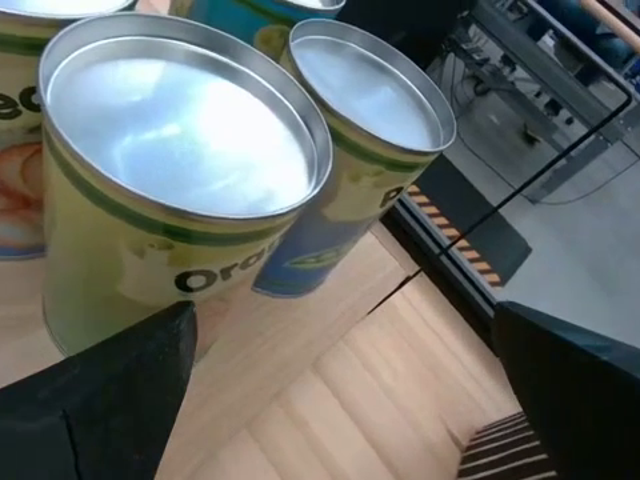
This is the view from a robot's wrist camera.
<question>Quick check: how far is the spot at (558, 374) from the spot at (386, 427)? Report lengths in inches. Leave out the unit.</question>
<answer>6.7</answer>
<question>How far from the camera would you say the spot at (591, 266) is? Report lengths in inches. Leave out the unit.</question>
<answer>93.0</answer>
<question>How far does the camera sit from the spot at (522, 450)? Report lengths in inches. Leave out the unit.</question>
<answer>8.4</answer>
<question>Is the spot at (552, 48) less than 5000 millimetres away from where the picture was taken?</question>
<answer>yes</answer>
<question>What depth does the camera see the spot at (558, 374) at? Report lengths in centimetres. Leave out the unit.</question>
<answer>8.5</answer>
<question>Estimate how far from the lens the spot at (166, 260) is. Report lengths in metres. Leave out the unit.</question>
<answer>0.101</answer>
